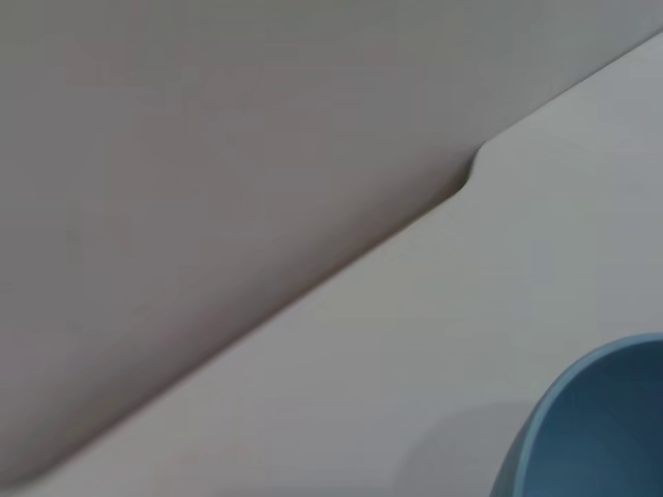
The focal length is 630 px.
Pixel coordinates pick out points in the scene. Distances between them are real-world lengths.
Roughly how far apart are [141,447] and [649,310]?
0.952 ft

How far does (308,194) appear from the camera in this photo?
370 mm

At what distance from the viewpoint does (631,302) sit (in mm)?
368

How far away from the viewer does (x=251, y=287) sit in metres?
0.383

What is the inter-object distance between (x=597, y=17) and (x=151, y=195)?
0.365m

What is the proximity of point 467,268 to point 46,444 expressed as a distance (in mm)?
260

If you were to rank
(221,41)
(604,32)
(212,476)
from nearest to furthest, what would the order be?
(221,41) → (212,476) → (604,32)

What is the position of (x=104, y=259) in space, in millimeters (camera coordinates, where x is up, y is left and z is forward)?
(-4, 104, 298)

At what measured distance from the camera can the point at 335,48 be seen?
0.318 m

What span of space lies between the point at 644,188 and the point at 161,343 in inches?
13.05

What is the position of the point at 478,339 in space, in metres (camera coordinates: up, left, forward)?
(-0.050, -0.087, 0.358)

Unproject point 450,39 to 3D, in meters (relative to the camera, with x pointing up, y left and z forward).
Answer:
(0.125, -0.074, 0.374)

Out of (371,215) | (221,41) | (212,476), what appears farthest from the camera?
(371,215)

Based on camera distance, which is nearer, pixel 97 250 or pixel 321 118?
pixel 97 250

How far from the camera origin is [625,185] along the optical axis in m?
0.436

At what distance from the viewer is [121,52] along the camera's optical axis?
0.248 meters

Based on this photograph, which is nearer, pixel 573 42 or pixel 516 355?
pixel 516 355

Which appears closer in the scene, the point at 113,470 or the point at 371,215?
the point at 113,470

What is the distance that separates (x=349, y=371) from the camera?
350 millimetres

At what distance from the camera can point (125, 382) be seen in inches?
13.94

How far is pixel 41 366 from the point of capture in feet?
1.013

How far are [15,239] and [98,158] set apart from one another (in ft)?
0.156

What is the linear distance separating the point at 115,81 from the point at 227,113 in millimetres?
58
